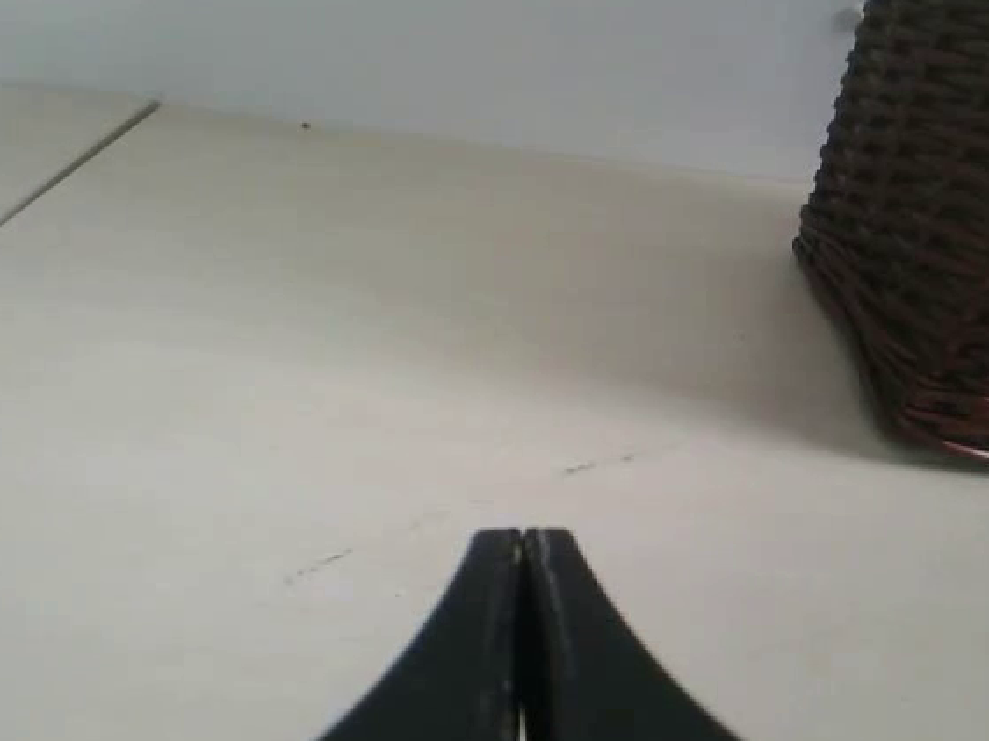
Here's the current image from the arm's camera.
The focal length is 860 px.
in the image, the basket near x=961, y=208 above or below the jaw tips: Above.
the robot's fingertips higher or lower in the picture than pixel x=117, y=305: Lower.
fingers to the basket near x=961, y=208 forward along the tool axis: 0.279 m.
